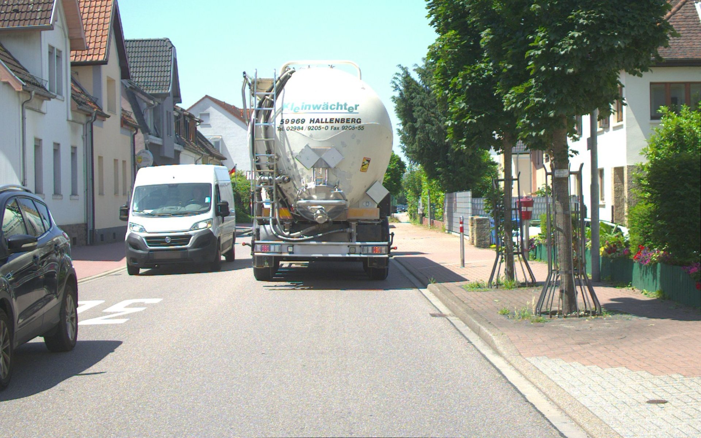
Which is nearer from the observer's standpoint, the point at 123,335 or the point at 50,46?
the point at 123,335

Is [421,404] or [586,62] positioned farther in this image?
[586,62]

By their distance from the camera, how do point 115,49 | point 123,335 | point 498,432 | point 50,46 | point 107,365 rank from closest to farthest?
point 498,432 → point 107,365 → point 123,335 → point 50,46 → point 115,49

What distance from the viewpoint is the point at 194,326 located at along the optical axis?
14755mm

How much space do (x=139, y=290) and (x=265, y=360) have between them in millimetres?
10462

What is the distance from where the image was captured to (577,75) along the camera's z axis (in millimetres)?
13291

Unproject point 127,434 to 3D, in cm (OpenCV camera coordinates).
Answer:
(-142, 140, 802)

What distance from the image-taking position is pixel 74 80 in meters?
38.8

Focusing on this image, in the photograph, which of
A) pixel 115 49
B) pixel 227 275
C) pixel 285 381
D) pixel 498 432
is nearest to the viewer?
pixel 498 432

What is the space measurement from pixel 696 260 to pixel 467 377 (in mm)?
5747

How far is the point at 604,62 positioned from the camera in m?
13.3

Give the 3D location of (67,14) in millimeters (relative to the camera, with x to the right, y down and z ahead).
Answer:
(-8043, -5688, 35830)

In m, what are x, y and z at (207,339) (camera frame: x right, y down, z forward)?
(-1.52, 1.34, 13.51)

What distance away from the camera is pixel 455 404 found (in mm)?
9312

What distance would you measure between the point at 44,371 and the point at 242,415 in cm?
316

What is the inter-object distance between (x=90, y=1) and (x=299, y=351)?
35916 mm

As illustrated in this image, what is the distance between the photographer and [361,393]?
972 centimetres

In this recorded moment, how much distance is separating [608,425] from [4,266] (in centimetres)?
515

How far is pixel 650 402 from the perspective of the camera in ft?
29.8

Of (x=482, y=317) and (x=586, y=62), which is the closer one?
(x=586, y=62)

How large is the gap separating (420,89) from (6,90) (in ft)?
75.9

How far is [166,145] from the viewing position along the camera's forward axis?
5739 centimetres

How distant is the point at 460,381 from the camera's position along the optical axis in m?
10.4
